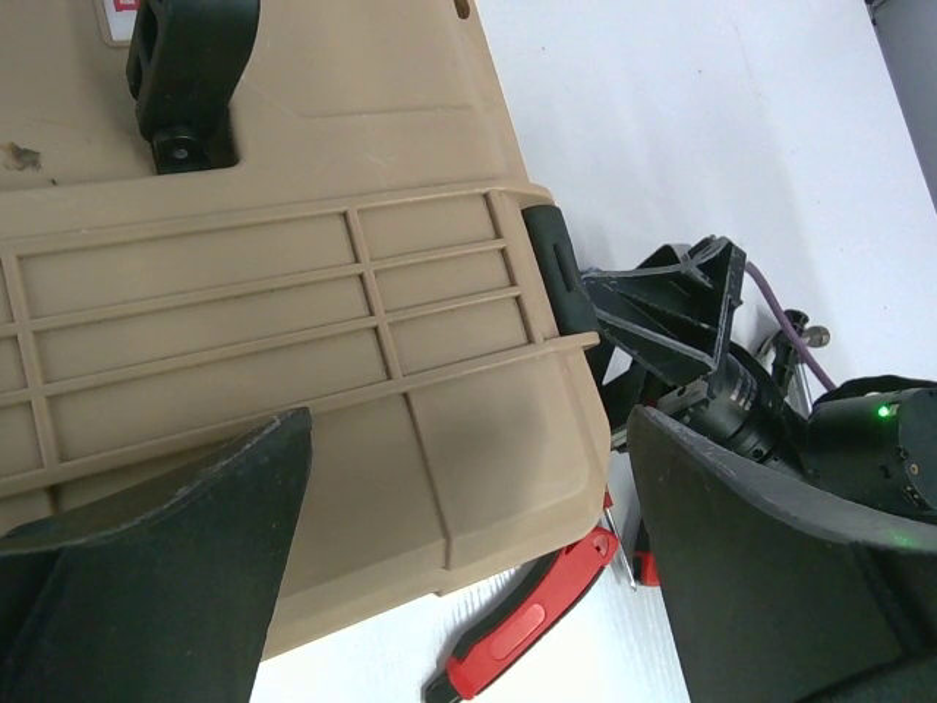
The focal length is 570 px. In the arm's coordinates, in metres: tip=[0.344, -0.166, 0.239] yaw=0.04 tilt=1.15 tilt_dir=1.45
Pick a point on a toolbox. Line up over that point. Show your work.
Toolbox: pixel (343, 271)
Spot straight below the gripper: (446, 431)
Offset right in the picture ≈ -0.032 m
Offset up in the picture ≈ 0.043 m
Picture right, in the arm's axes = (cos(yaw), sin(yaw)) = (cos(0.04), sin(0.04)) = (0.999, 0.040)
Picture up, in the arm's axes = (-sin(yaw), cos(yaw)) = (-0.040, 0.999)
Move = offset right × picture right + offset up × picture up = -0.032 × (0.999, 0.040) + 0.043 × (-0.040, 0.999) = (-0.034, 0.042) m
Goal = tip + move = (0.344, -0.166) + (-0.034, 0.042) = (0.310, -0.124) m
Length of the move = √((-0.034)² + 0.042²) = 0.054 m
Lined up before the move (within 0.02 m)? 0.054 ≥ 0.02, so no
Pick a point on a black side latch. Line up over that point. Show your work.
Black side latch: pixel (191, 44)
Spot straight below the gripper: (446, 431)
Offset right in the picture ≈ -0.072 m
Offset up in the picture ≈ 0.082 m
Picture right, in the arm's axes = (cos(yaw), sin(yaw)) = (cos(0.04), sin(0.04)) = (0.999, 0.040)
Picture up, in the arm's axes = (-sin(yaw), cos(yaw)) = (-0.040, 0.999)
Move = offset right × picture right + offset up × picture up = -0.072 × (0.999, 0.040) + 0.082 × (-0.040, 0.999) = (-0.075, 0.079) m
Goal = tip + move = (0.344, -0.166) + (-0.075, 0.079) = (0.269, -0.087) m
Length of the move = √((-0.075)² + 0.079²) = 0.109 m
Lined up before the move (within 0.02 m)? 0.109 ≥ 0.02, so no
